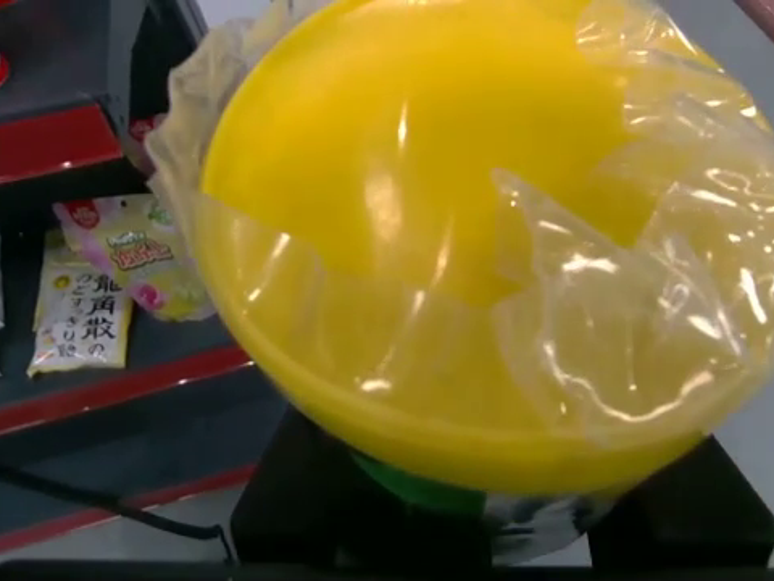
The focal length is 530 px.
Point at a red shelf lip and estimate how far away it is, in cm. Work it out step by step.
Position in the image: (8, 152)
Edge pixels: (7, 122), (19, 179)
Size in the image = sqrt((19 - 7)**2 + (179 - 122)**2) = 58 px
Physical size ~ 4.3 cm
Depth = focal length * physical size / size in the image = 530 * 4.3 / 58 = 39.3 cm
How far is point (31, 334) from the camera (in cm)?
77.2
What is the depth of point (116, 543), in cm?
106.2
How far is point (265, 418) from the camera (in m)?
1.100
